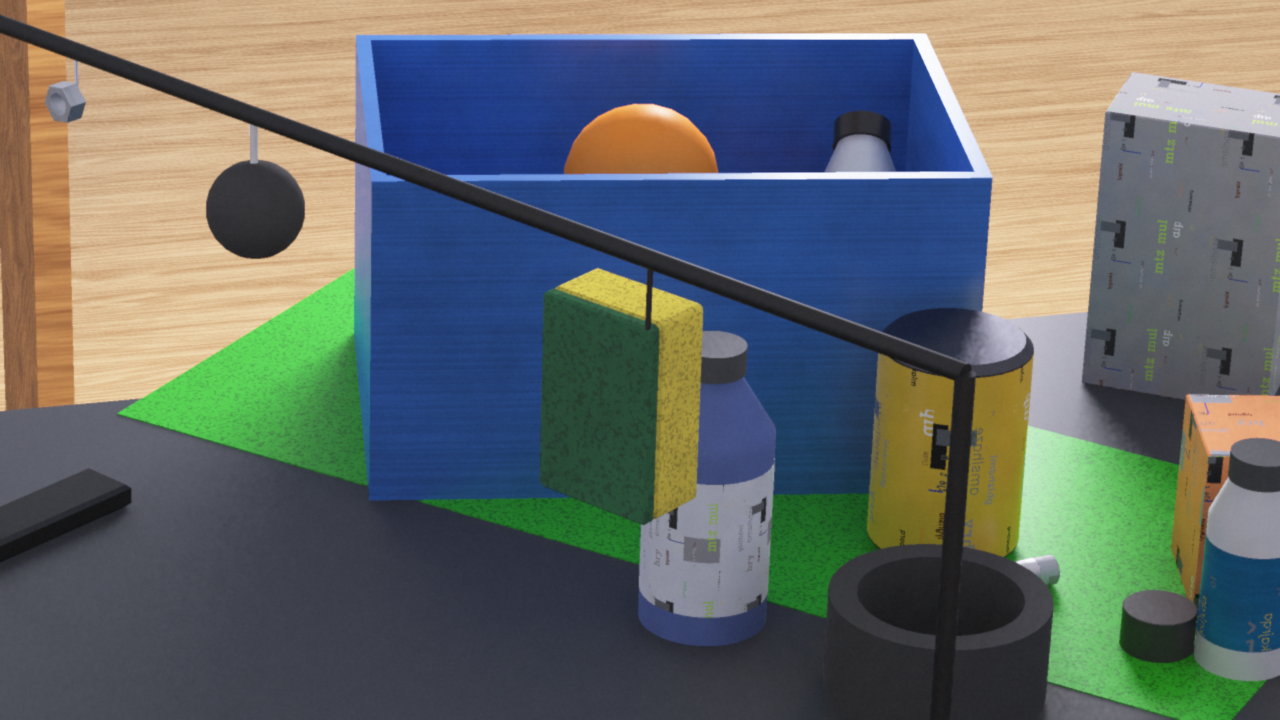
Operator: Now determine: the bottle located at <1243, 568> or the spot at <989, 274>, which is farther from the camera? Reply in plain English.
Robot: It's the spot at <989, 274>.
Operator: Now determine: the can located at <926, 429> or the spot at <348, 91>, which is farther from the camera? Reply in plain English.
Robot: It's the spot at <348, 91>.
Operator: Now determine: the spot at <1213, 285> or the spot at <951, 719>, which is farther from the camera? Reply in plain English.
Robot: It's the spot at <1213, 285>.
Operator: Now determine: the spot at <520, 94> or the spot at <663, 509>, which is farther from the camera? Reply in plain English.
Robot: It's the spot at <520, 94>.
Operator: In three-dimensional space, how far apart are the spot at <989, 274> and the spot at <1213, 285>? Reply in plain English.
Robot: Roughly 2.15 metres.
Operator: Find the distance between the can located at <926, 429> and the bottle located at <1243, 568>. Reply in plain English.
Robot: About 0.17 metres apart.
